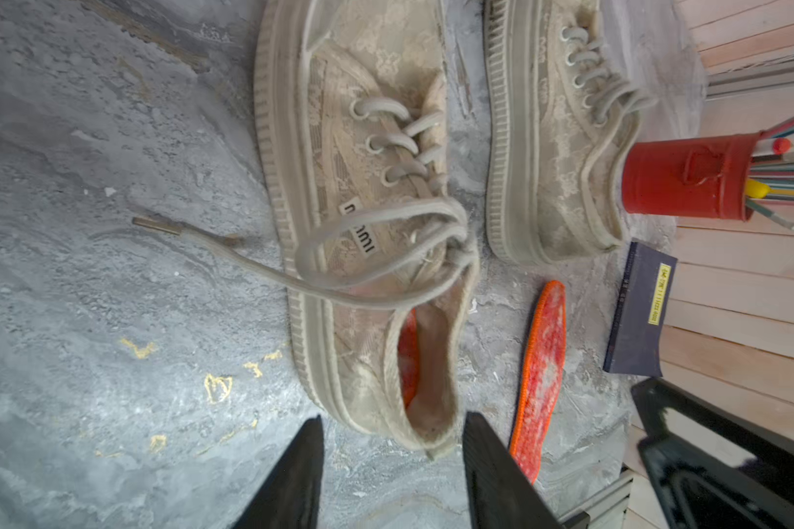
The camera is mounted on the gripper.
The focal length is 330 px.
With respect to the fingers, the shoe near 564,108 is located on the right.
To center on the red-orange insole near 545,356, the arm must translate right.
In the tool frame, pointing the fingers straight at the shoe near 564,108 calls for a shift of 4.7 inches right and 2.5 inches up.
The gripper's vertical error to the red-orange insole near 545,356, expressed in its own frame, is 6.7 inches down.
